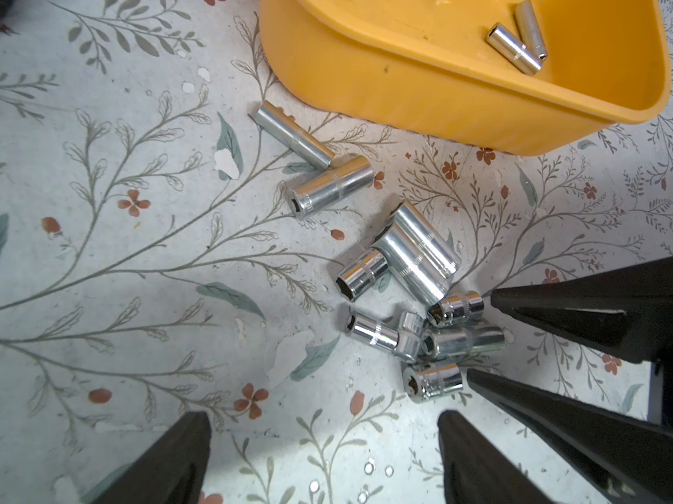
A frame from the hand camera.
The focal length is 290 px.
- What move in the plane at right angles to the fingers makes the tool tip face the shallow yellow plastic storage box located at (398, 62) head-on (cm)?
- 3.0 cm to the right, 10.2 cm up.
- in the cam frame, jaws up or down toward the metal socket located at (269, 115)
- Up.
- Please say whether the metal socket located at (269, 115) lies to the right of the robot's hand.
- No.
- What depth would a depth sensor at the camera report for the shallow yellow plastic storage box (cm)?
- 12.6 cm.
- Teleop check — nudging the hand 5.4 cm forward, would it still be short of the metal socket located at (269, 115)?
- Yes.
